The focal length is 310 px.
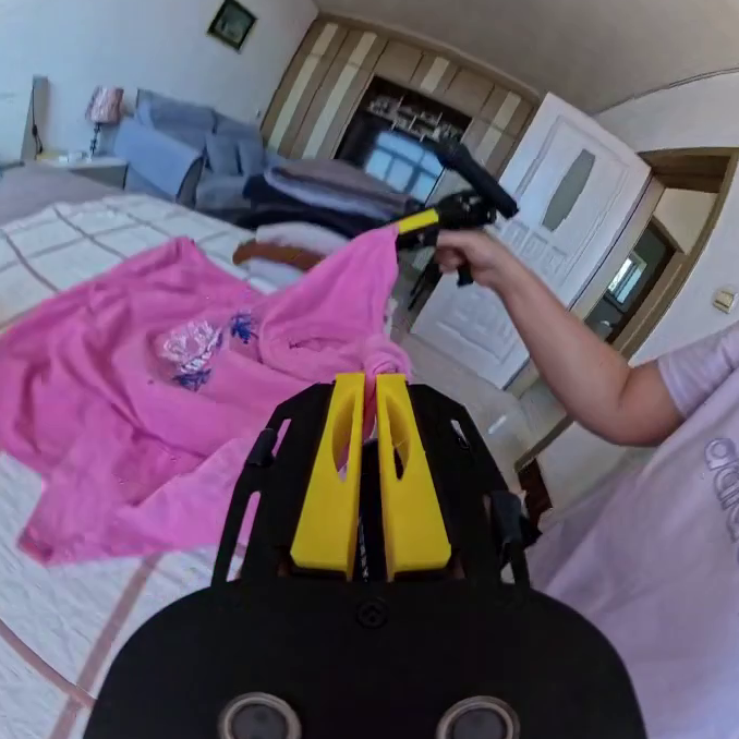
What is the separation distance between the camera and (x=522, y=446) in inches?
78.44

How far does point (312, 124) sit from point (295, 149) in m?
0.39

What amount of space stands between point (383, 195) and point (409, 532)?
2.098ft

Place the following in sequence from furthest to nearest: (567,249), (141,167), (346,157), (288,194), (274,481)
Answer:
(346,157) > (567,249) > (141,167) > (288,194) > (274,481)

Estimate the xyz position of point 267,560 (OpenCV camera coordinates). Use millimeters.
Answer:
(-23, 43, 58)

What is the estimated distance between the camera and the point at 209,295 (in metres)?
0.49

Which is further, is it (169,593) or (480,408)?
(480,408)

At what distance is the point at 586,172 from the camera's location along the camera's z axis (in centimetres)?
156.5

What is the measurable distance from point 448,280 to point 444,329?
0.41 m

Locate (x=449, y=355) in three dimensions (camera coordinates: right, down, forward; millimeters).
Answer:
(682, -118, 2557)

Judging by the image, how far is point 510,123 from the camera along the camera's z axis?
274.9cm

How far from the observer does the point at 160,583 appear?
0.17 meters

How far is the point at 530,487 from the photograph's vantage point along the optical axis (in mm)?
1482

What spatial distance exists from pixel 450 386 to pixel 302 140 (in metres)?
3.54

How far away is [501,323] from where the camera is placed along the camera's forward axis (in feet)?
7.51

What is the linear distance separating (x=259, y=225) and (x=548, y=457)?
1.73 m

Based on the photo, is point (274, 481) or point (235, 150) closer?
point (274, 481)

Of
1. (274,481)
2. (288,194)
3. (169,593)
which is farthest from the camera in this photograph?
(288,194)

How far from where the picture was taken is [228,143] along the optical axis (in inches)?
88.04

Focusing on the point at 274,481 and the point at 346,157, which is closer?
the point at 274,481

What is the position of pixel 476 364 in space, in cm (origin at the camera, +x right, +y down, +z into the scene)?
(91.4, -4.5, 251.8)

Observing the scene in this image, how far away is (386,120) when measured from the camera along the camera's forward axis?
3242 millimetres

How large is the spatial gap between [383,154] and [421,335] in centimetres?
263.7
